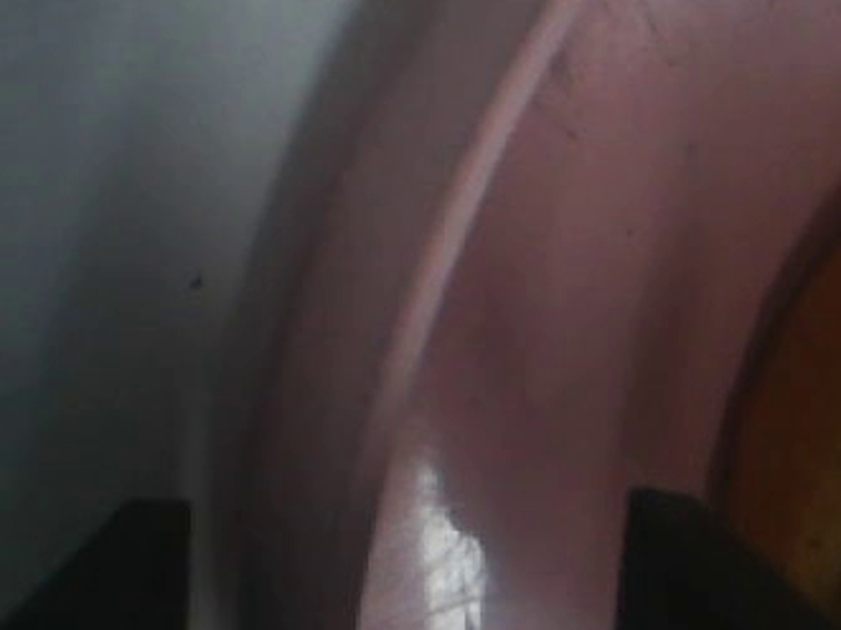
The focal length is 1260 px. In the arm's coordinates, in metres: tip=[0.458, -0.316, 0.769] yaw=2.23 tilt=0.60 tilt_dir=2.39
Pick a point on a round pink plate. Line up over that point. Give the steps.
Round pink plate: pixel (456, 336)
Spot straight below the gripper: (358, 550)
Offset right in the image ≈ 0.012 m
Offset up in the image ≈ 0.020 m
Image right, in the arm's axes = (cos(yaw), sin(yaw)) = (cos(2.23), sin(2.23)) = (-0.612, 0.790)
Image up, in the arm's axes = (-sin(yaw), cos(yaw)) = (-0.790, -0.612)
Move = offset right × image right + offset up × image up = 0.012 × (-0.612, 0.790) + 0.020 × (-0.790, -0.612) = (-0.023, -0.003) m
New position = tip + move = (0.458, -0.316) + (-0.023, -0.003) = (0.435, -0.319) m
Length of the move = √((-0.023)² + (-0.003)²) = 0.023 m
Lined up before moving (within 0.02 m)? 0.023 ≥ 0.02, so no
